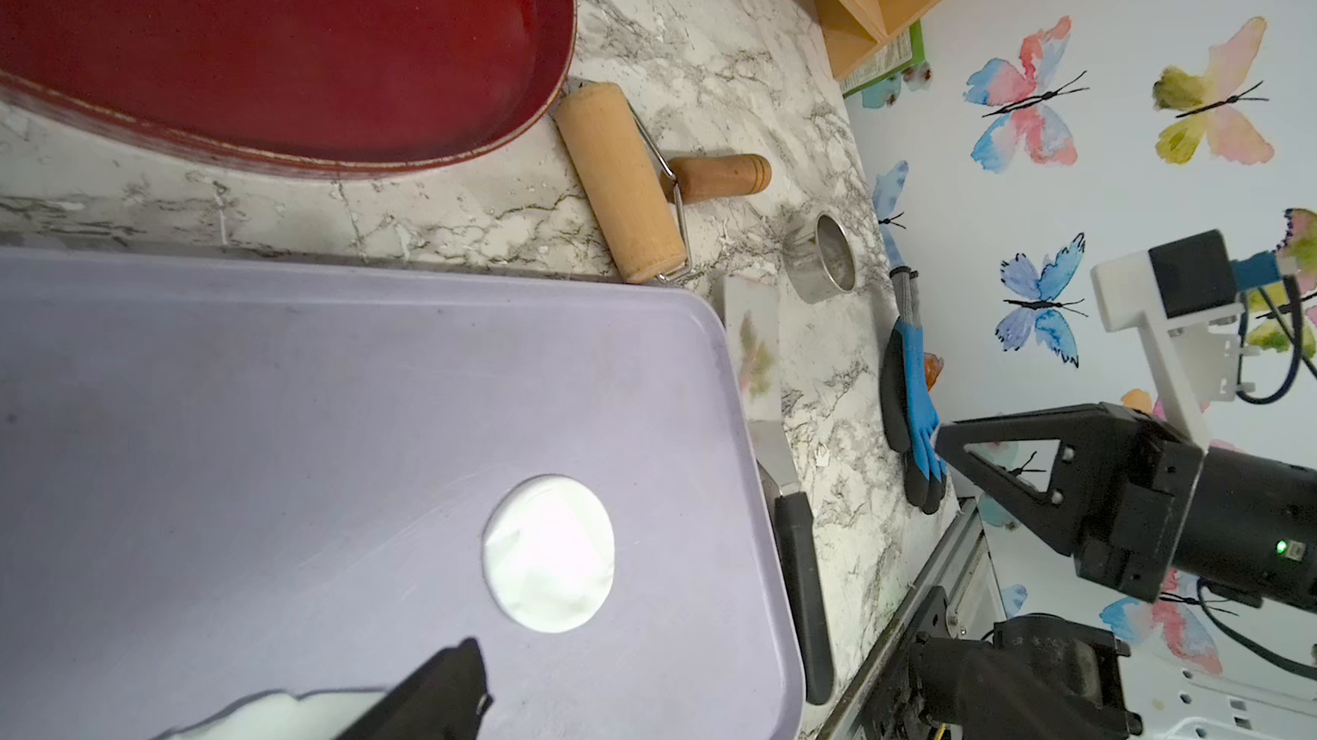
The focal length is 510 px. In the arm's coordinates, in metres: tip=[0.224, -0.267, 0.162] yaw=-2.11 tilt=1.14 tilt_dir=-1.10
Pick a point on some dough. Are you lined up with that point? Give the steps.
Dough: at (547, 535)
Spot straight below the gripper: (411, 650)
Offset right in the image ≈ 0.047 m
Offset up in the image ≈ 0.042 m
Image right, in the arm's axes = (cos(yaw), sin(yaw)) = (cos(-2.11), sin(-2.11)) = (-0.513, -0.858)
Image up, in the arm's axes = (-sin(yaw), cos(yaw)) = (0.858, -0.513)
Move = offset right × image right + offset up × image up = 0.047 × (-0.513, -0.858) + 0.042 × (0.858, -0.513) = (0.012, -0.062) m
New position = tip + move = (0.224, -0.267) + (0.012, -0.062) = (0.236, -0.329) m
Length of the move = √(0.012² + (-0.062)²) = 0.063 m
Lined up (within 0.02 m)? 0.063 ≥ 0.02, so no
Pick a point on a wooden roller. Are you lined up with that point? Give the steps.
Wooden roller: at (593, 116)
Spot straight below the gripper: (411, 650)
Offset right in the image ≈ 0.024 m
Offset up in the image ≈ 0.237 m
Image right, in the arm's axes = (cos(yaw), sin(yaw)) = (cos(-2.11), sin(-2.11)) = (-0.513, -0.858)
Image up, in the arm's axes = (-sin(yaw), cos(yaw)) = (0.858, -0.513)
Move = offset right × image right + offset up × image up = 0.024 × (-0.513, -0.858) + 0.237 × (0.858, -0.513) = (0.191, -0.142) m
New position = tip + move = (0.224, -0.267) + (0.191, -0.142) = (0.415, -0.409) m
Length of the move = √(0.191² + (-0.142)²) = 0.238 m
Lined up (within 0.02 m)? 0.238 ≥ 0.02, so no
